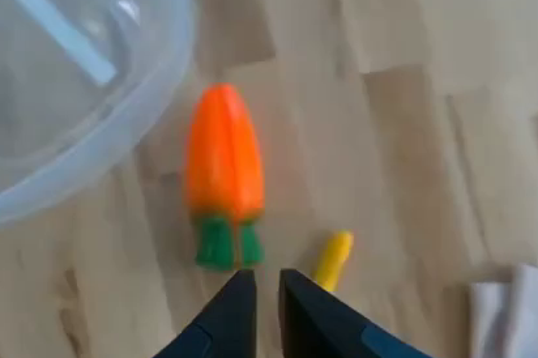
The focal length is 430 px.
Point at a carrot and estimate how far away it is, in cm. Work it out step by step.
Location: (225, 171)
Edge pixels: (224, 84), (224, 268)
Size in the image = 268 - 84 = 184 px
Real size ≈ 9.1 cm
Distance from the camera = focal length × real size / size in the image = 430 × 9.1 / 184 = 21.3 cm
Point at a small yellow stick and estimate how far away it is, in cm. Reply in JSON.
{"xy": [337, 250], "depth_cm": 22.3}
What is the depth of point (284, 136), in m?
0.234
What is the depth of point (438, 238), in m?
0.236
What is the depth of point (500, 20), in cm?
24.5
